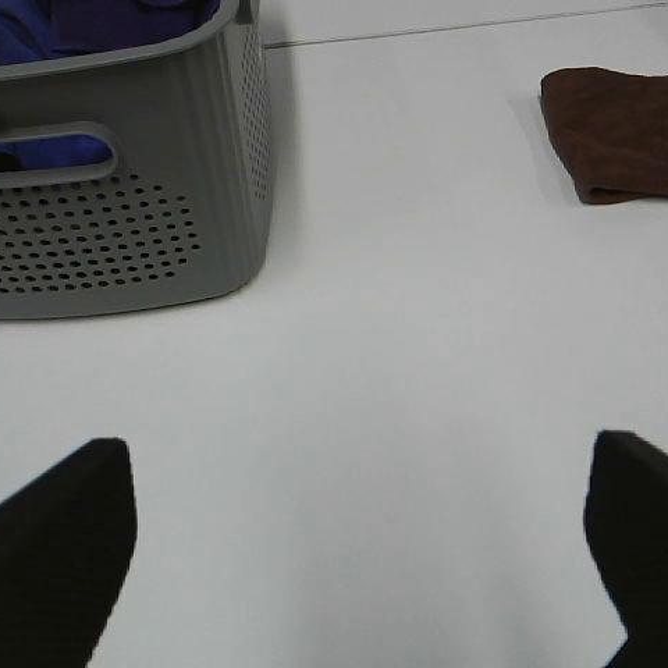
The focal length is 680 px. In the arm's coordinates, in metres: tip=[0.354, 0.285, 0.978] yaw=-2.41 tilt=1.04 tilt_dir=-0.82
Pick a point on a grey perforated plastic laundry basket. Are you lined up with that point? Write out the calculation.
Grey perforated plastic laundry basket: pixel (160, 226)
Where the gripper would land if it went straight down: below the picture
Error right in the picture ~ -0.118 m
Error up in the picture ~ 0.240 m
Picture right, in the arm's axes = (cos(yaw), sin(yaw)) = (cos(-2.41), sin(-2.41)) = (-0.744, -0.668)
Picture up, in the arm's axes = (-sin(yaw), cos(yaw)) = (0.668, -0.744)
Move = error right * picture right + error up * picture up = -0.118 * (-0.744, -0.668) + 0.240 * (0.668, -0.744) = (0.248, -0.100) m
Target = tip + move = (0.354, 0.285) + (0.248, -0.100) = (0.602, 0.185) m
Distance to move = sqrt(0.248**2 + (-0.100)**2) = 0.267 m
Lined up (within 0.02 m)? 0.267 >= 0.02, so no
